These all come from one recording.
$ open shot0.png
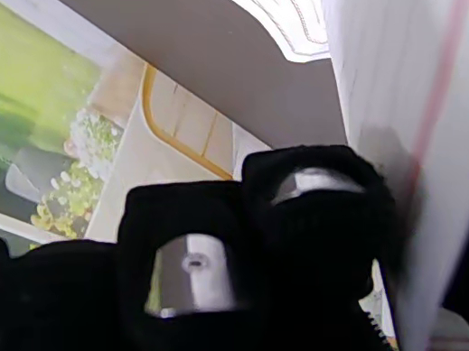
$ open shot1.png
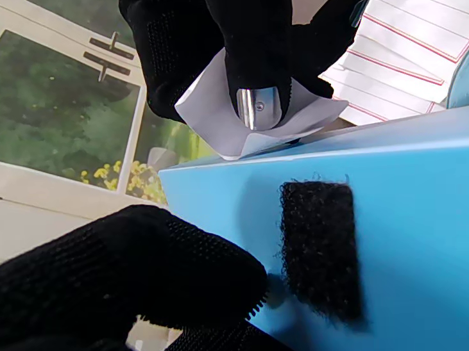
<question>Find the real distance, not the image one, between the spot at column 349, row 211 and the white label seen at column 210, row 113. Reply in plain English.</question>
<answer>roughly 6.8cm</answer>
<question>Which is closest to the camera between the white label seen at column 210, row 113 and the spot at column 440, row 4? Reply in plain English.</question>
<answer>The closer one is the white label seen at column 210, row 113.</answer>
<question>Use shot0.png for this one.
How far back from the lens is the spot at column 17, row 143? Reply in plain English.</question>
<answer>The camera is 44.2cm from the spot at column 17, row 143.</answer>
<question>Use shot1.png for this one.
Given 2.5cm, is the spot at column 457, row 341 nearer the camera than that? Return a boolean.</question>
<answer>False</answer>
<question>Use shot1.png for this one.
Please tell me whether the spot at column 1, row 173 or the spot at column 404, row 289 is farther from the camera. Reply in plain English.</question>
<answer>Probably the spot at column 1, row 173.</answer>
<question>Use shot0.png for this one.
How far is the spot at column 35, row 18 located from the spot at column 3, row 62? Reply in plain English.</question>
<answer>5.5cm</answer>
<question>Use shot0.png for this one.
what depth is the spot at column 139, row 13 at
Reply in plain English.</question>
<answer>About 39.3cm from the camera.</answer>
